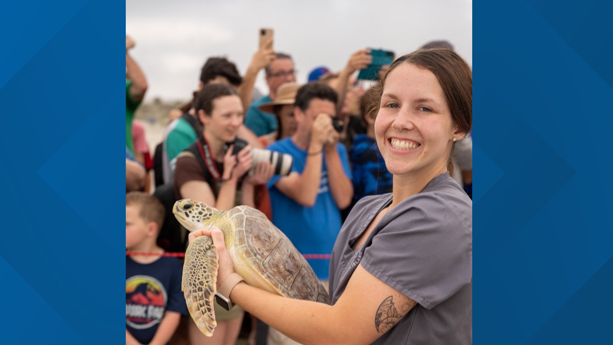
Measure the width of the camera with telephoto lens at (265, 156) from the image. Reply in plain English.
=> Edge to edge, the camera with telephoto lens at (265, 156) spans 0.11 m.
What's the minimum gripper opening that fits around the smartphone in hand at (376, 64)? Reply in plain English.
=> In reality, the smartphone in hand at (376, 64) is 0.08 m wide.
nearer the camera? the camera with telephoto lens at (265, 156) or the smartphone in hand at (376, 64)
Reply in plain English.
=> Of the camera with telephoto lens at (265, 156) and the smartphone in hand at (376, 64), the camera is closer to the camera with telephoto lens.
